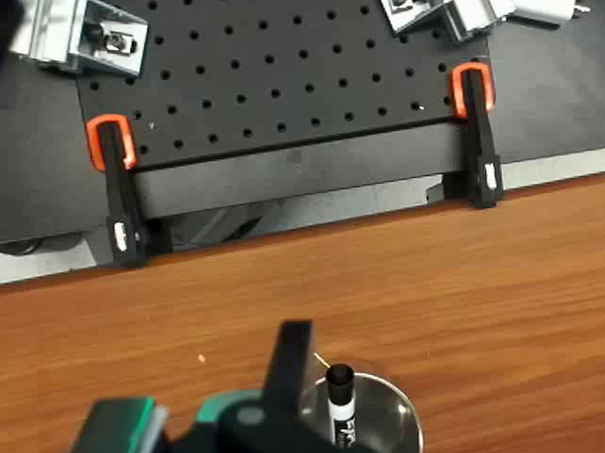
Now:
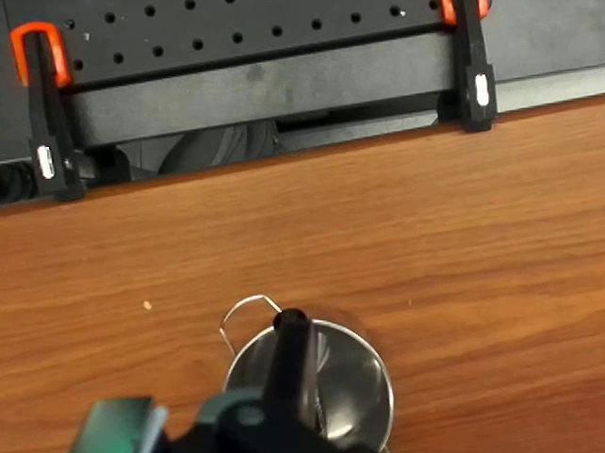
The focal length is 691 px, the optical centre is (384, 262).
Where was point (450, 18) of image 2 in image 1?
[462, 113]
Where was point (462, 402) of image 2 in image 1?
[472, 438]
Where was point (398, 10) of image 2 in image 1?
[417, 105]
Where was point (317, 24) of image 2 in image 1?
[349, 116]
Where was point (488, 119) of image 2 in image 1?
[495, 199]
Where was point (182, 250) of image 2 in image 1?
[232, 310]
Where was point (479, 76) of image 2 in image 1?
[488, 164]
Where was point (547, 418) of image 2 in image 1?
[543, 451]
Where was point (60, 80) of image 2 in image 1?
[129, 163]
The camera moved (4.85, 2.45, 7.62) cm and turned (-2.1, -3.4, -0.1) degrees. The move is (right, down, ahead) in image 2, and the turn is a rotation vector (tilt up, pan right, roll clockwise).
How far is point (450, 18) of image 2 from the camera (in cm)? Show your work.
Same point in image 1: (462, 113)
Lens distortion: small
With the camera's turn undone = (462, 113) rotated by (2.1, 3.4, 0.1) degrees = (505, 85)
Parallax in y = 85 - 18 = 67 px
Pixels from centre = 85 - 262 = -177 px
Depth = (focal length × move down - pixels from centre × move ahead) / parallax = (691 × 2.45 - (-177) × 7.62) / 67 = (1692.95 - (-1348.74)) / 67 = 3041.69 / 67 = 45.4 cm
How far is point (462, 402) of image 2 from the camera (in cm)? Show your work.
Same point in image 1: (472, 438)
Lens distortion: small
With the camera's turn undone = (472, 438) rotated by (2.1, 3.4, 0.1) degrees = (513, 413)
Parallax in x = 513 - 462 = 51 px
Pixels from centre = 513 - 384 = 129 px
Depth = (focal length × move right - pixels from centre × move ahead) / parallax = (691 × 4.85 - 129 × 7.62) / 51 = (3351.35 - 982.98) / 51 = 2368.37 / 51 = 46.4 cm
